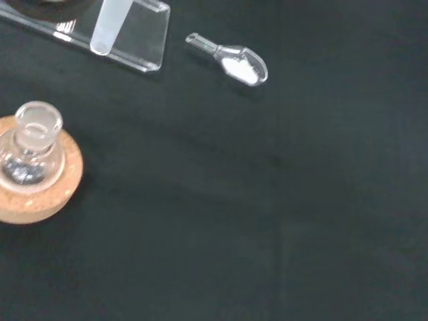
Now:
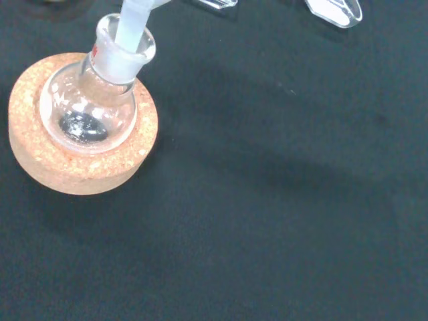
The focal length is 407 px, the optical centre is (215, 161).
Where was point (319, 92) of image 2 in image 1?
[226, 139]
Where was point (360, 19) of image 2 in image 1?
[264, 79]
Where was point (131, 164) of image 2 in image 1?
[58, 202]
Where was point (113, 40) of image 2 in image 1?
[41, 120]
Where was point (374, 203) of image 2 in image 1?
[263, 229]
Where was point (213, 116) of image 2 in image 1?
[134, 159]
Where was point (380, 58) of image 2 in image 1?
[283, 110]
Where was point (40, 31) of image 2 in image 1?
out of view
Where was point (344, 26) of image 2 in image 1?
[253, 84]
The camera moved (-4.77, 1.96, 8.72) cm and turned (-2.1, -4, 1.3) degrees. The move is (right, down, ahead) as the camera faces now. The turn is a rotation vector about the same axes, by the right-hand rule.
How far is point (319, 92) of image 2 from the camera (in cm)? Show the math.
In image 1: (226, 139)
Lens distortion: small
Corrected for the turn = (226, 139) rotated by (2.1, 4, -1.3) degrees = (254, 123)
Parallax in x = 254 − 319 = -65 px
Pixels from centre = 254 − 215 = 39 px
Depth = (focal length × move right − pixels from centre × move ahead) / parallax = (407 × (-4.77) − 39 × 8.72) / (-65) = (-1941.39 − 340.08) / (-65) = -2281.47 / (-65) = 35.1 cm
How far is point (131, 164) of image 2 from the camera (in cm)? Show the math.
In image 1: (58, 202)
Lens distortion: small
Corrected for the turn = (58, 202) rotated by (2.1, 4, -1.3) degrees = (91, 189)
Parallax in x = 91 − 131 = -40 px
Pixels from centre = 91 − 215 = -124 px
Depth = (focal length × move right − pixels from centre × move ahead) / parallax = (407 × (-4.77) − (-124) × 8.72) / (-40) = (-1941.39 − (-1081.28)) / (-40) = -860.11 / (-40) = 21.5 cm
